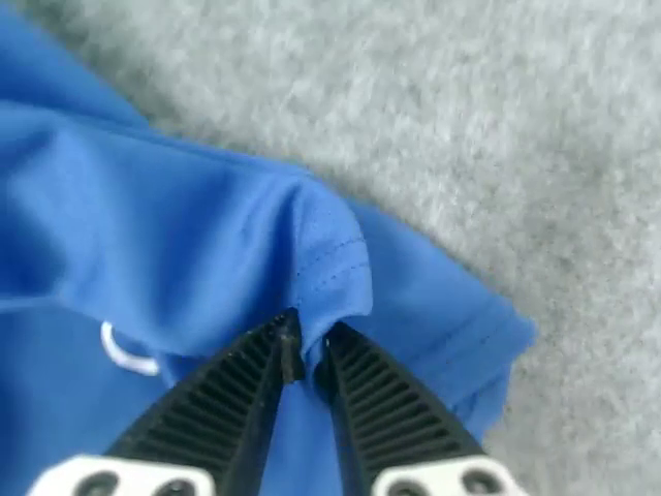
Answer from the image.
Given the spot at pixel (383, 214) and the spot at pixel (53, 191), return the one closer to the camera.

The spot at pixel (53, 191)

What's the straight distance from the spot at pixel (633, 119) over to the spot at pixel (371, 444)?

13.8 centimeters

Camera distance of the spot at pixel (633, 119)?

15.4 centimeters

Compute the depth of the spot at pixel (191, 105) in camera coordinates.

13.5 centimeters

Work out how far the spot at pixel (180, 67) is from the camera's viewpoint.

13.3 centimeters

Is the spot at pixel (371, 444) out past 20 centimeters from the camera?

No

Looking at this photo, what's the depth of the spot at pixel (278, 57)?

13.6 centimeters

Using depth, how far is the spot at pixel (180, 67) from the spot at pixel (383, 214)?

7.3 centimeters

